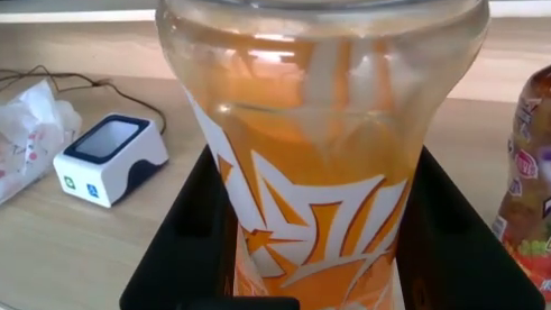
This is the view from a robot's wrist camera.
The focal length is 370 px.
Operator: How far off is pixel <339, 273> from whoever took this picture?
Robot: around 8.9 centimetres
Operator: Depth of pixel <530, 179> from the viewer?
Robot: around 24.0 centimetres
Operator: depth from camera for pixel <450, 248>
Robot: around 7.3 centimetres
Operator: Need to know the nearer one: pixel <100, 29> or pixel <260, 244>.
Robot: pixel <260, 244>
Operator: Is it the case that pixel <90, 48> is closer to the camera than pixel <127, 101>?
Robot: no
